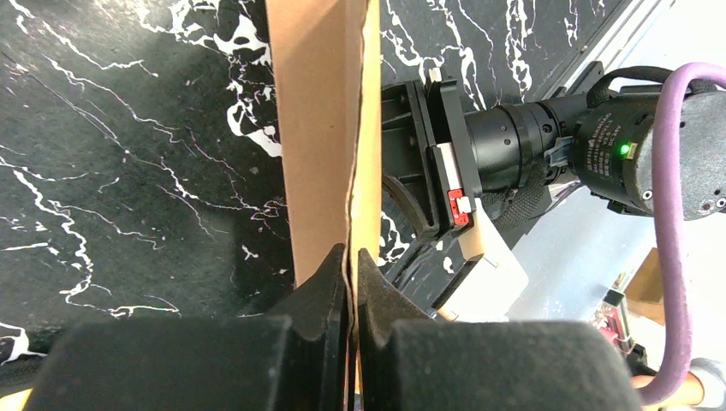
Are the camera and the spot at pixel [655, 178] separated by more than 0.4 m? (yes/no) no
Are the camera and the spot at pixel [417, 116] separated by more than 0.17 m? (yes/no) yes
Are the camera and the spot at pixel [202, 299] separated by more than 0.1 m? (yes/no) yes
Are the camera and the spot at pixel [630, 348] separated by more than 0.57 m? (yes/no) yes
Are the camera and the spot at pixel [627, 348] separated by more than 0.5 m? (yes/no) yes
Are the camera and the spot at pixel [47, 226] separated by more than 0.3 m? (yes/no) no
